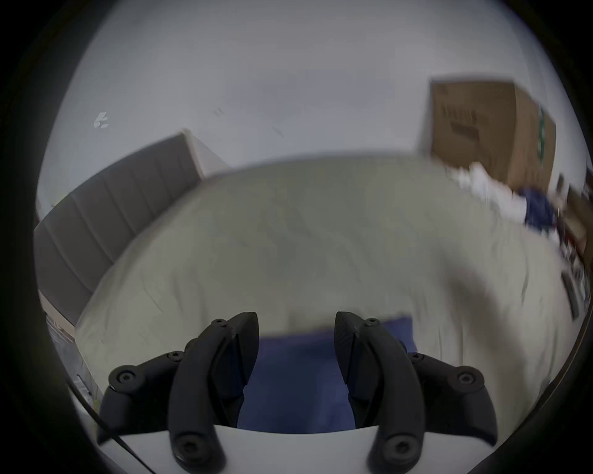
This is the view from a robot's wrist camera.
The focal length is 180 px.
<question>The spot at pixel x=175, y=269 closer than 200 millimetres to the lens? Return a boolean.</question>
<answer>false</answer>
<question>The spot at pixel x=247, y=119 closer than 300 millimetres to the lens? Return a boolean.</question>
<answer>false</answer>
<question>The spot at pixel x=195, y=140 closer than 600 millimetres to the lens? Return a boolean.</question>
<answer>false</answer>
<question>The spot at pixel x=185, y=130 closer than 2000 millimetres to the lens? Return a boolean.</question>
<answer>true</answer>
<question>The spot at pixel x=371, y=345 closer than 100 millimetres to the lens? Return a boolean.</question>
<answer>true</answer>
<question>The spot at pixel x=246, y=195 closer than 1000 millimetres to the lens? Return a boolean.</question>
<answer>true</answer>
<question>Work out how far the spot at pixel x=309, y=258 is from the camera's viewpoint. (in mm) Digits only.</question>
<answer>304</answer>
